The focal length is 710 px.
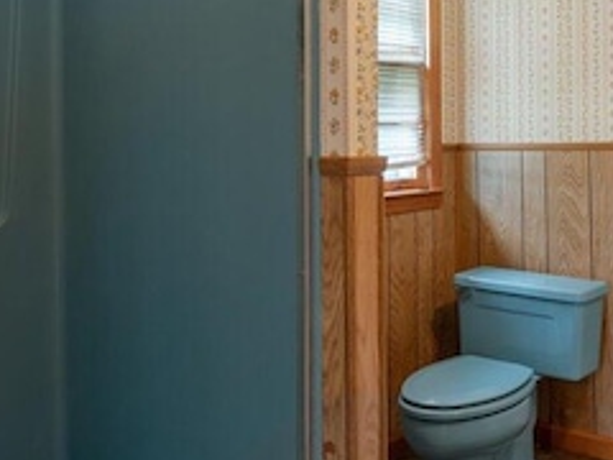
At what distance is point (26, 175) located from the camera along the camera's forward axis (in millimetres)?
1915

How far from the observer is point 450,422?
82.8 inches

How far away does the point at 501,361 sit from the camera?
2516 millimetres

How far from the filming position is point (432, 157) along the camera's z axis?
282 centimetres

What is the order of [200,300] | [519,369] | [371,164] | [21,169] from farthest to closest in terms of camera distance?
[519,369], [21,169], [200,300], [371,164]

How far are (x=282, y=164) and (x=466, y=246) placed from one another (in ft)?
5.79

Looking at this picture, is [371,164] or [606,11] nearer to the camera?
[371,164]

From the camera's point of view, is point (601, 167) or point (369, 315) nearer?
point (369, 315)

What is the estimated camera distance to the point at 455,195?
2935mm

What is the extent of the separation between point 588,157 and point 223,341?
1.62 m

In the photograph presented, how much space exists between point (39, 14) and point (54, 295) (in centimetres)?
69

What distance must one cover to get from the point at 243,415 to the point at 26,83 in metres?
0.98

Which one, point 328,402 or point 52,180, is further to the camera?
point 52,180

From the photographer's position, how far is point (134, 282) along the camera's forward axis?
1.73 metres

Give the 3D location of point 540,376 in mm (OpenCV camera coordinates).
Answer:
(857, 535, 2566)

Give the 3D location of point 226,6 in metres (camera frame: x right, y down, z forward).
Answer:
(-0.15, -0.44, 1.41)

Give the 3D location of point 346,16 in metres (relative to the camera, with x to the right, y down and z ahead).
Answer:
(0.07, -0.37, 1.23)

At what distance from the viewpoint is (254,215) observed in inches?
56.0

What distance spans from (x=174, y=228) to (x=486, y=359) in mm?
1381

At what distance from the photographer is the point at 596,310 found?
241 centimetres

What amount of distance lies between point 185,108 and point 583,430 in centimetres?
196

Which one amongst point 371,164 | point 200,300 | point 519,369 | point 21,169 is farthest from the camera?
point 519,369

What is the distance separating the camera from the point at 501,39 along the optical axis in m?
2.75
